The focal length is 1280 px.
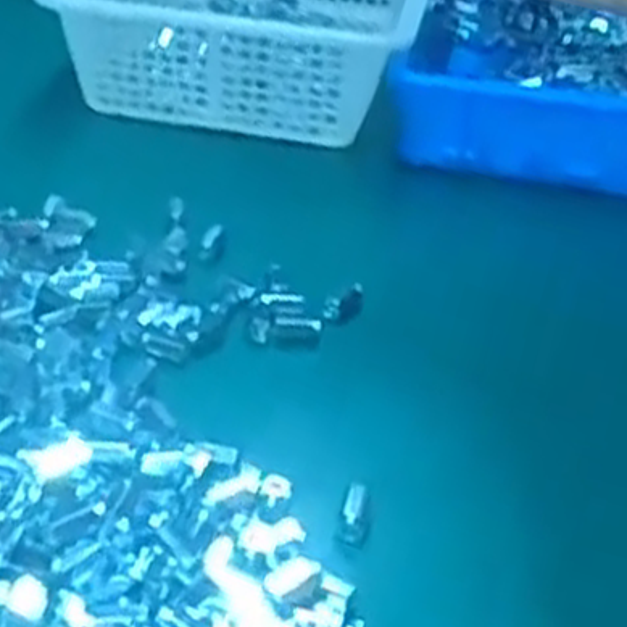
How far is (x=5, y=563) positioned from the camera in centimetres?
41.2

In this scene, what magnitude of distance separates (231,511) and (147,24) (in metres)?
0.374

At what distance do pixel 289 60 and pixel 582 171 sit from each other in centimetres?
18.5

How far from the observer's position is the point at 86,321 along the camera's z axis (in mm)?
595

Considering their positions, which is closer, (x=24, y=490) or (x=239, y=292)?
(x=24, y=490)

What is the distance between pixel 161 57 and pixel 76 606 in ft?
1.431

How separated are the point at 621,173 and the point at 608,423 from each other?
14.9 cm

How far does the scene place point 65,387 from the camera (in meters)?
0.550

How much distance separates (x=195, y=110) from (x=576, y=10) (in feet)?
1.027

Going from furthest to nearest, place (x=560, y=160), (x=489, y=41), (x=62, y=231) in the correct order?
(x=489, y=41) > (x=560, y=160) > (x=62, y=231)

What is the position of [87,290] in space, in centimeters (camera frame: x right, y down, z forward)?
(-10.9, -1.1, 61.1)

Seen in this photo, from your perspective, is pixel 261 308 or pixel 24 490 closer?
pixel 24 490

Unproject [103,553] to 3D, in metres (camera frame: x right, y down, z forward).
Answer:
(-0.070, 0.080, 0.431)

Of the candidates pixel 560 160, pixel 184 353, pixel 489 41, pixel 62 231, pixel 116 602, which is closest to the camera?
pixel 116 602

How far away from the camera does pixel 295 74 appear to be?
763 millimetres

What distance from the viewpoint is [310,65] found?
75.5 cm

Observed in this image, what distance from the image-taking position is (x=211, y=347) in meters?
0.592

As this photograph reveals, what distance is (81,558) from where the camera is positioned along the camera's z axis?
16.92 inches

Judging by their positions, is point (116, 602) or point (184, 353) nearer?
point (116, 602)

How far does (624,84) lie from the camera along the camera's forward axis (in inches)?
33.55

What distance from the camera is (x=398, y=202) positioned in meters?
0.787

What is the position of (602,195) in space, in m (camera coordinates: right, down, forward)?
(0.171, -0.070, 0.767)

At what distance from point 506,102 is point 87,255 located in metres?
0.263
